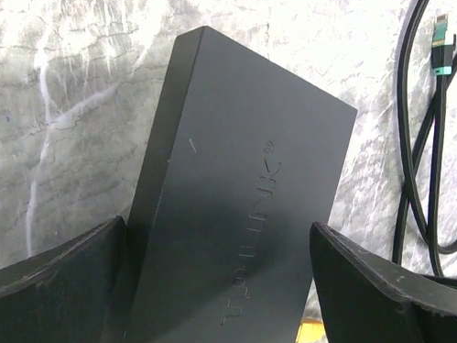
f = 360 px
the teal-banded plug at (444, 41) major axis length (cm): 4.3
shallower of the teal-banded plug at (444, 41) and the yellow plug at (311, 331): yellow plug
